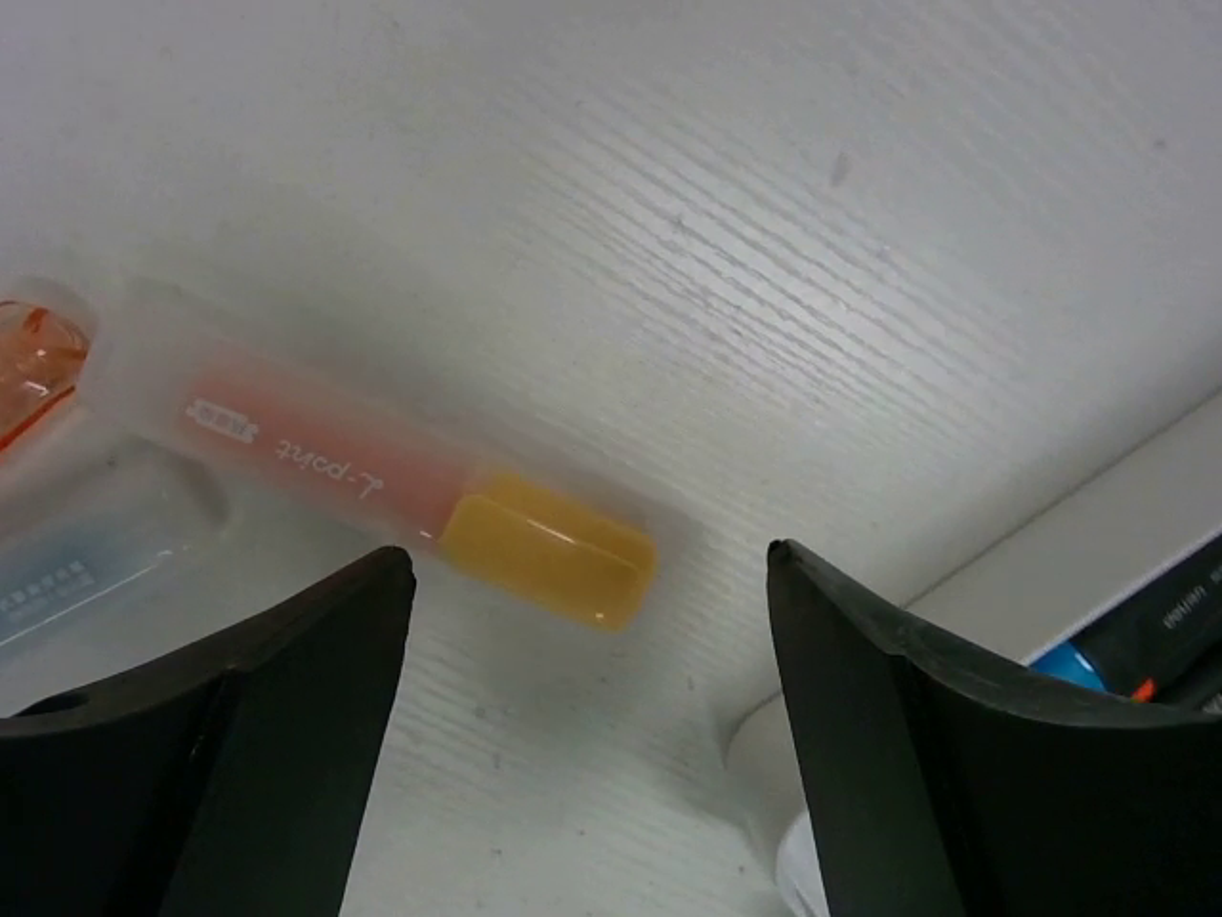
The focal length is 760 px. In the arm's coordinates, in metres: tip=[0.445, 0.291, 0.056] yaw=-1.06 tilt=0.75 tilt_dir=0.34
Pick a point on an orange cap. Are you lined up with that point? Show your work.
Orange cap: at (548, 549)
Spot straight below the gripper: (582, 548)
Gap right in the image ≈ -0.007 m
Gap up in the image ≈ 0.000 m
Image right, in the arm's axes = (cos(yaw), sin(yaw)) = (cos(-1.06), sin(-1.06)) = (0.489, -0.872)
Image up, in the arm's axes = (-sin(yaw), cos(yaw)) = (0.872, 0.489)
Move = gap right × image right + gap up × image up = -0.007 × (0.489, -0.872) + 0.000 × (0.872, 0.489) = (-0.003, 0.006) m
Goal = tip + move = (0.445, 0.291) + (-0.003, 0.006) = (0.442, 0.297) m
Distance to move = √((-0.003)² + 0.006²) = 0.007 m
Lined up (within 0.02 m)? 0.007 < 0.02, so yes
